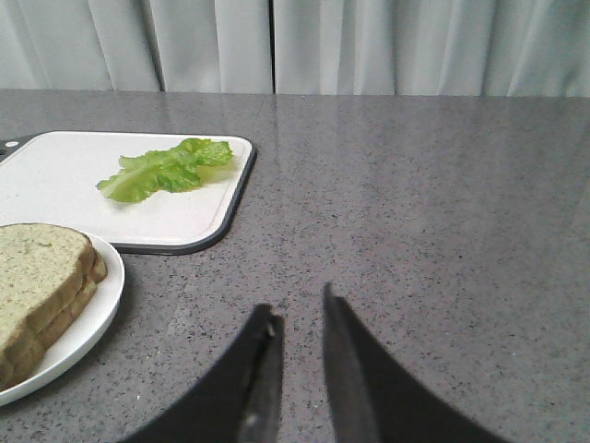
### For this photo, is pixel x=529, y=45 or pixel x=149, y=361 closer to the camera?
Pixel x=149, y=361.

### How much further from the camera does pixel x=436, y=125 appear to be than pixel x=216, y=221 in inches?
7.9 inches.

### Which is at less depth: pixel x=472, y=144 or pixel x=433, y=337?
Pixel x=433, y=337.

### what is distance between pixel x=38, y=184 and pixel x=436, y=125
(in inches)
20.4 inches.

### What's the distance from my viewpoint to pixel x=38, y=184 in inches?
20.5 inches.

